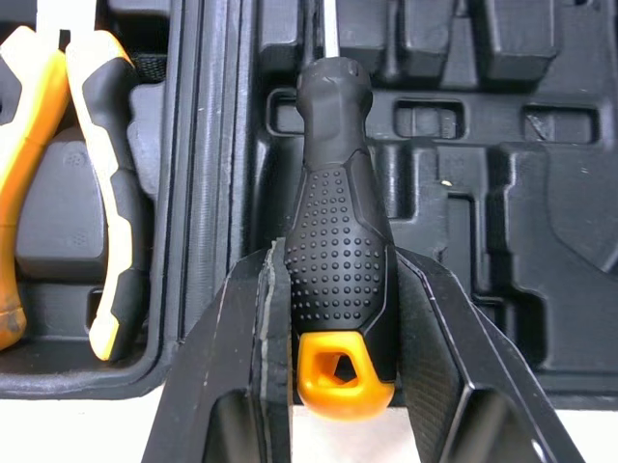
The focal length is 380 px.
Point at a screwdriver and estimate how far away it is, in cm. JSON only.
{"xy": [340, 248], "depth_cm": 7.7}
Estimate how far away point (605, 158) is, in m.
0.123
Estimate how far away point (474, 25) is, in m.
0.126
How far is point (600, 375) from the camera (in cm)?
11.2
